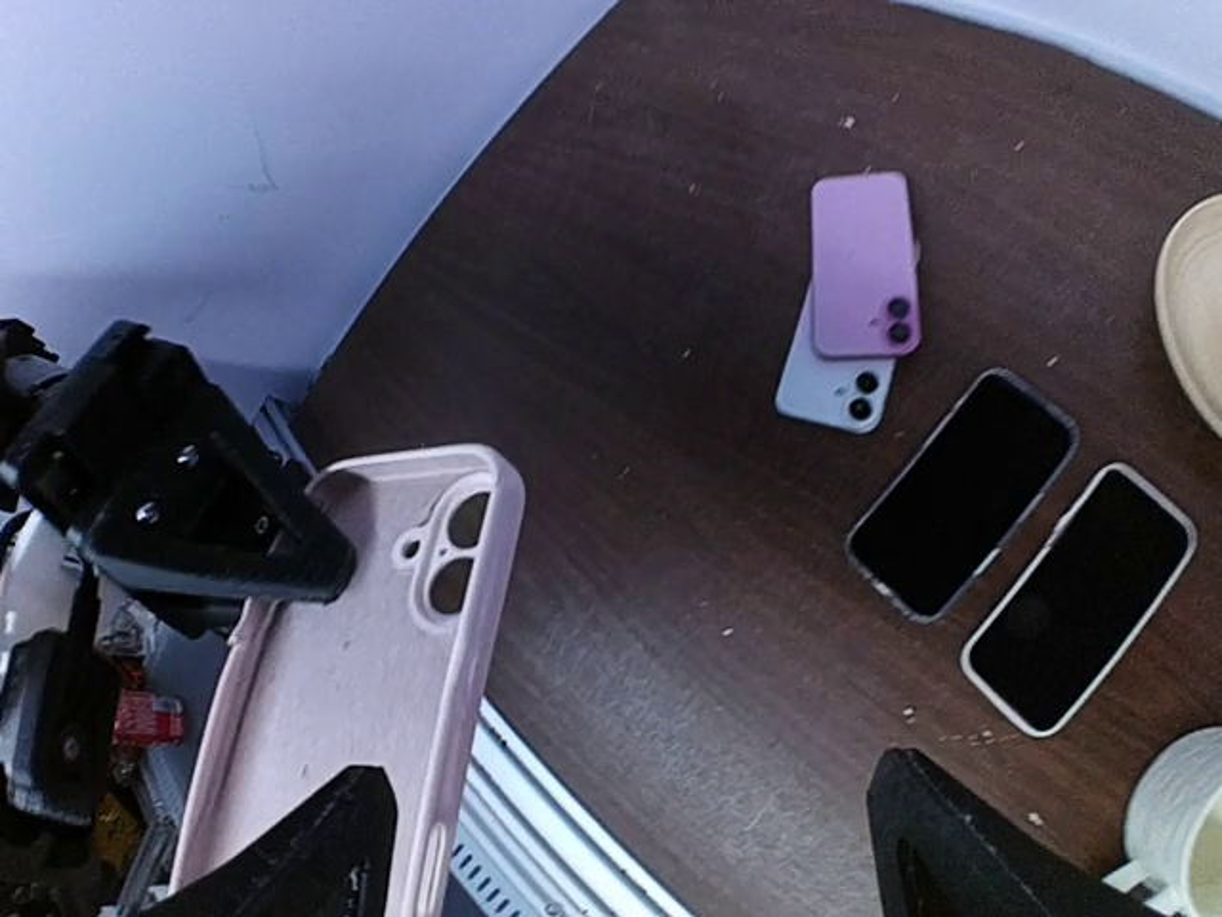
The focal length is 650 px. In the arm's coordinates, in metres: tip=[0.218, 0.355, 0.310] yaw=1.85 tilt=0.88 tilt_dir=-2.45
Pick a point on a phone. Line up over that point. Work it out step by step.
Phone: pixel (1117, 553)
Spot straight below the gripper: (854, 711)
Error right in the picture: about 0.166 m
Error up in the picture: about 0.066 m
Picture right, in the arm's axes = (cos(yaw), sin(yaw)) = (cos(1.85), sin(1.85)) = (-0.276, 0.961)
Picture up, in the arm's axes = (-sin(yaw), cos(yaw)) = (-0.961, -0.276)
Move = error right * picture right + error up * picture up = 0.166 * (-0.276, 0.961) + 0.066 * (-0.961, -0.276) = (-0.109, 0.141) m
New position = tip + move = (0.218, 0.355) + (-0.109, 0.141) = (0.109, 0.496) m
Distance to move = sqrt((-0.109)^2 + 0.141^2) = 0.178 m
Lined up before the move (within 0.02 m)? 0.178 >= 0.02, so no
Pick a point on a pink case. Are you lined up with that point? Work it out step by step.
Pink case: pixel (863, 277)
Spot straight below the gripper: (854, 711)
Error right in the picture: about 0.044 m
Error up in the picture: about 0.267 m
Picture right, in the arm's axes = (cos(yaw), sin(yaw)) = (cos(1.85), sin(1.85)) = (-0.276, 0.961)
Picture up, in the arm's axes = (-sin(yaw), cos(yaw)) = (-0.961, -0.276)
Move = error right * picture right + error up * picture up = 0.044 * (-0.276, 0.961) + 0.267 * (-0.961, -0.276) = (-0.269, -0.031) m
New position = tip + move = (0.218, 0.355) + (-0.269, -0.031) = (-0.051, 0.324) m
Distance to move = sqrt((-0.269)^2 + (-0.031)^2) = 0.271 m
Lined up (within 0.02 m)? 0.271 >= 0.02, so no
